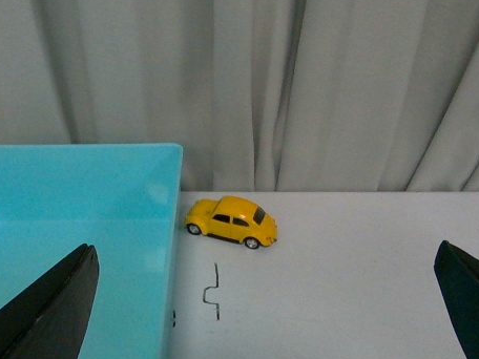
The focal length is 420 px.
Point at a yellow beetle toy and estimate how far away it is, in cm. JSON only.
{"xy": [232, 224], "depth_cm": 46.1}
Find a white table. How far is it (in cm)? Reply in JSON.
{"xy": [370, 300], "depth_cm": 41.3}
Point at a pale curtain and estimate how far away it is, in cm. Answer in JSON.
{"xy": [307, 39], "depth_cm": 43.2}
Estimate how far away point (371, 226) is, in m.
0.50
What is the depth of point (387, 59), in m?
0.44
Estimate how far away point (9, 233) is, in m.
0.48
